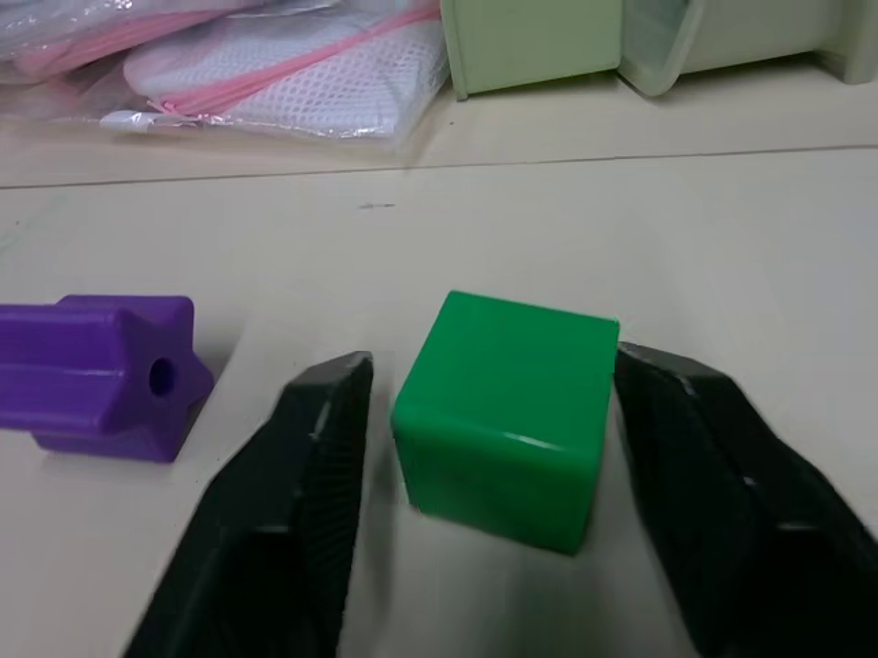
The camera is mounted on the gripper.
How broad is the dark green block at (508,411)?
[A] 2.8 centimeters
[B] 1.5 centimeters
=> [A] 2.8 centimeters
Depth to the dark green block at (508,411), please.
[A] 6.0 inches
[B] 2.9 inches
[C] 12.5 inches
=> [B] 2.9 inches
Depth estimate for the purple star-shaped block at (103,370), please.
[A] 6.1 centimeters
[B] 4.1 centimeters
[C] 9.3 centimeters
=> [C] 9.3 centimeters
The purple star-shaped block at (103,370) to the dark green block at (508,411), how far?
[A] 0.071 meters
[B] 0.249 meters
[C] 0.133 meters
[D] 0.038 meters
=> [A] 0.071 meters
